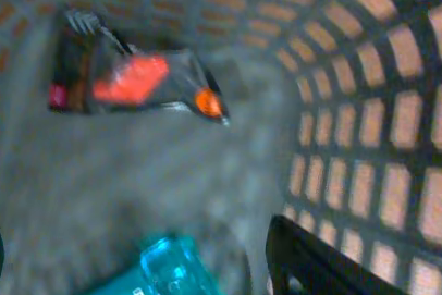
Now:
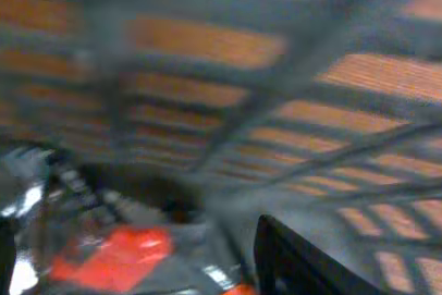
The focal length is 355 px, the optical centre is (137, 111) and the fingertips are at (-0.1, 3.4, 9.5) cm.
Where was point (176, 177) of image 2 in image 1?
[176, 38]
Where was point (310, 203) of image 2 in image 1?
[262, 54]
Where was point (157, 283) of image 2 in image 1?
[159, 94]
